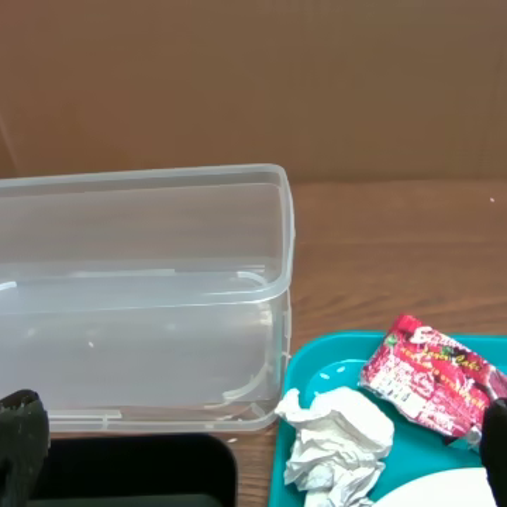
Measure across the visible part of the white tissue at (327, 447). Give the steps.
Physical size ≈ 5.1 cm
Endpoints: (293, 447), (390, 447)
Apparent size = 390 − 293 = 97 px
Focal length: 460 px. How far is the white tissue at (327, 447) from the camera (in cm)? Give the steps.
Distance from the camera = focal length × physical size ÷ apparent size = 460 × 5.1 ÷ 97 = 24.2 cm
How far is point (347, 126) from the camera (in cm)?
58.0
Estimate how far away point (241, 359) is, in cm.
26.8
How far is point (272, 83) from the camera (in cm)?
56.5
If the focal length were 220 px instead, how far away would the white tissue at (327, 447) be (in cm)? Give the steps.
Distance from the camera = focal length × physical size ÷ apparent size = 220 × 5.1 ÷ 97 = 11.6 cm
